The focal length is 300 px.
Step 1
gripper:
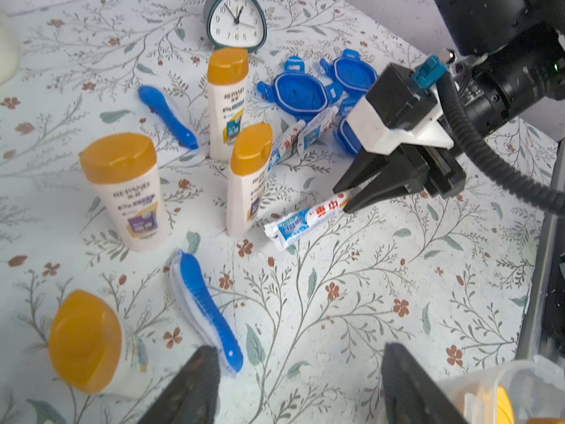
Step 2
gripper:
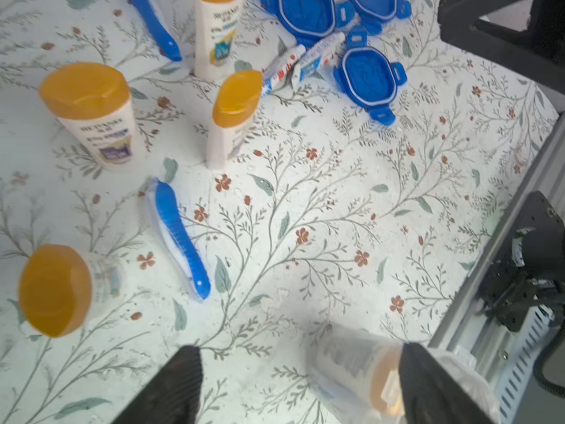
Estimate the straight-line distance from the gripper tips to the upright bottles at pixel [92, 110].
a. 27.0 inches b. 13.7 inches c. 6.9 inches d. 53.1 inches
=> c. 6.9 inches
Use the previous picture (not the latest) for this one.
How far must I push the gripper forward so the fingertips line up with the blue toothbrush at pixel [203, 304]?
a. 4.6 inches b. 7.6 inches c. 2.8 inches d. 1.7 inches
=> a. 4.6 inches
